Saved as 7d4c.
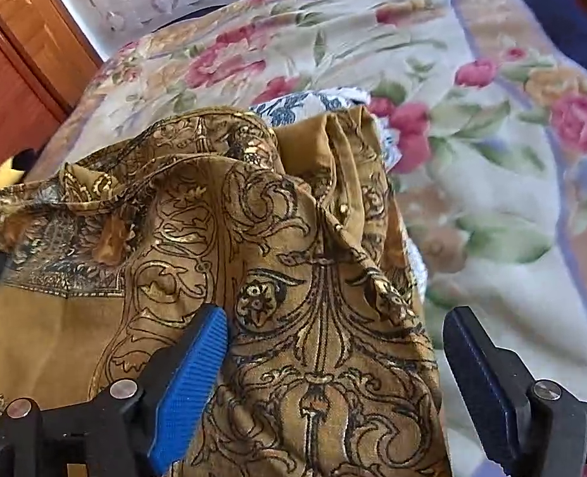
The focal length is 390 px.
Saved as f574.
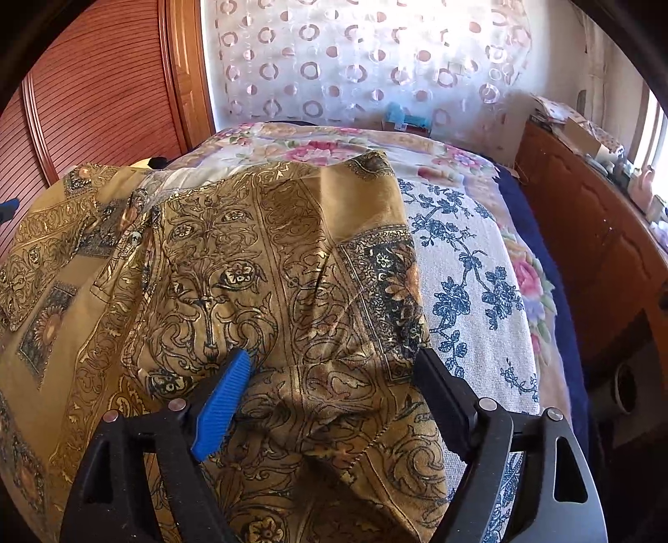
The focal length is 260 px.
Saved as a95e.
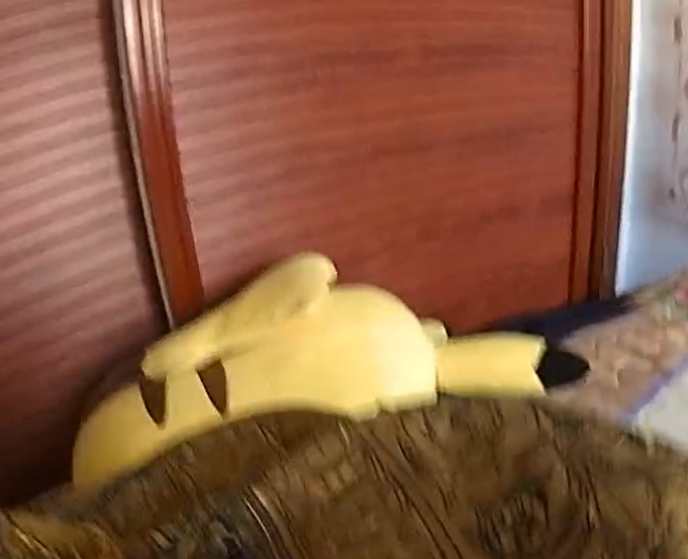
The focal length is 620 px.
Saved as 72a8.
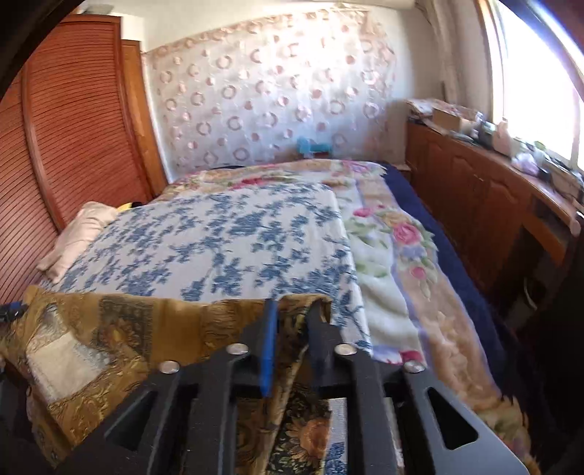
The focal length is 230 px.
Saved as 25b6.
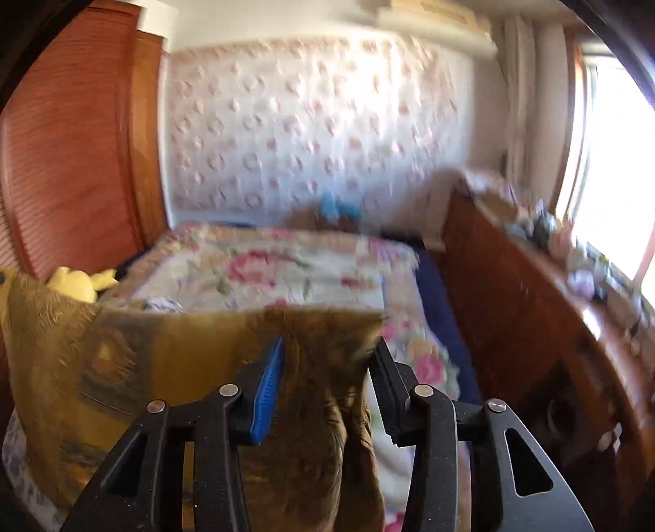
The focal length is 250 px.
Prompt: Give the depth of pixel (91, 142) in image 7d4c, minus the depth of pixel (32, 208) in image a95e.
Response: 341 millimetres.

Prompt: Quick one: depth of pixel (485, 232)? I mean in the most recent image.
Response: Approximately 1305 millimetres.

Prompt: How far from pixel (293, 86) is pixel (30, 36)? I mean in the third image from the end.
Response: Approximately 278 millimetres.

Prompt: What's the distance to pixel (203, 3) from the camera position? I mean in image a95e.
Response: Approximately 558 millimetres.

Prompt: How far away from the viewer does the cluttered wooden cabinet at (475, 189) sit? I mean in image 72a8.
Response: Approximately 921 millimetres.

